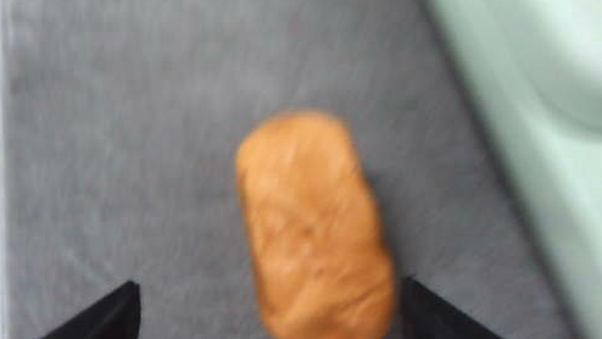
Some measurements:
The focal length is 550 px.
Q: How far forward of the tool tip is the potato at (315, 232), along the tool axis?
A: about 5.8 centimetres
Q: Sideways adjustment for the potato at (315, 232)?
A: 1.4 centimetres right
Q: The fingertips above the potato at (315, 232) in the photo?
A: no
